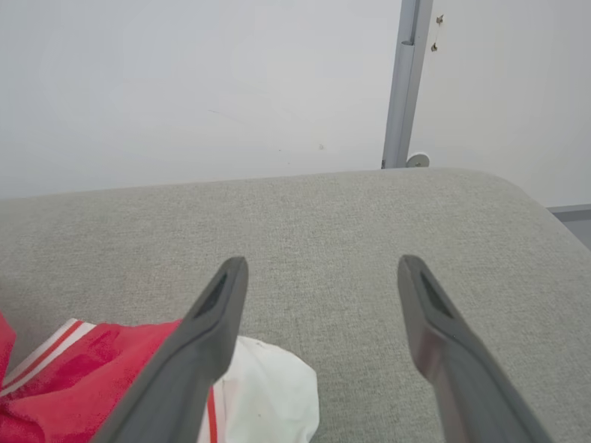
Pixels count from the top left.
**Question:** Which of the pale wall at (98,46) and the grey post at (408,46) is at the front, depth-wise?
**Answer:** the pale wall

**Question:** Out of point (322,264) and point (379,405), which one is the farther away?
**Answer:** point (322,264)

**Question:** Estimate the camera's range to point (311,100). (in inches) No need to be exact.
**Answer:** 21 in

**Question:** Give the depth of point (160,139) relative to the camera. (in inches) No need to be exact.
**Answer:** 21 in

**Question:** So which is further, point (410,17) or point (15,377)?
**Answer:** point (410,17)

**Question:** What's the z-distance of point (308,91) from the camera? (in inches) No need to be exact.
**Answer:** 21 in

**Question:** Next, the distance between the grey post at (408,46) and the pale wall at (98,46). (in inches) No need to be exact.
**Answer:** 17 in

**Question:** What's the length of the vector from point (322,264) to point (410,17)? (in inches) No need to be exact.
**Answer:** 16 in

